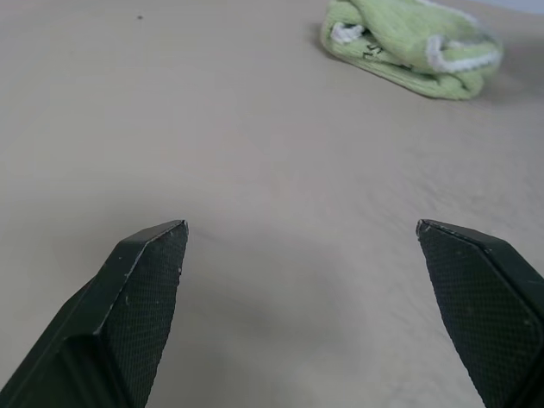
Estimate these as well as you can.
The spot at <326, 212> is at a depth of 19 cm.
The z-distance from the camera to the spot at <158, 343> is 8 cm.
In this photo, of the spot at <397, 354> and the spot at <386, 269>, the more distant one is the spot at <386, 269>.
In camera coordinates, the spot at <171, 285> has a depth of 9 cm.
